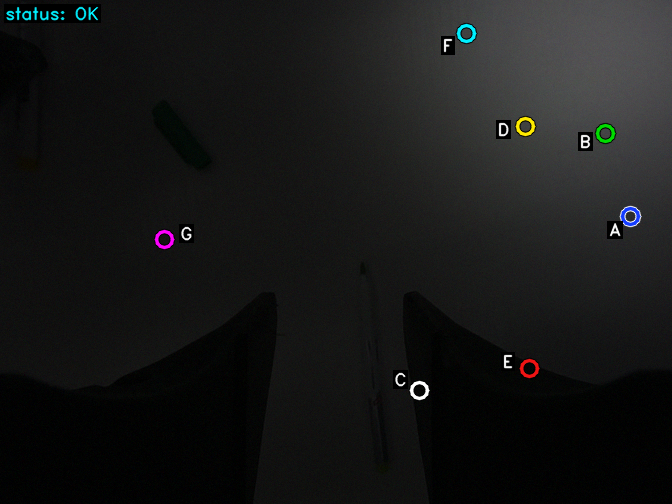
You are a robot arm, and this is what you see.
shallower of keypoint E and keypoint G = keypoint E
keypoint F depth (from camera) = 232 mm
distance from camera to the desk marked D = 239 mm
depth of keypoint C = 117 mm
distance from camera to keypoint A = 245 mm
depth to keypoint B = 239 mm
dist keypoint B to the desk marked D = 47 mm
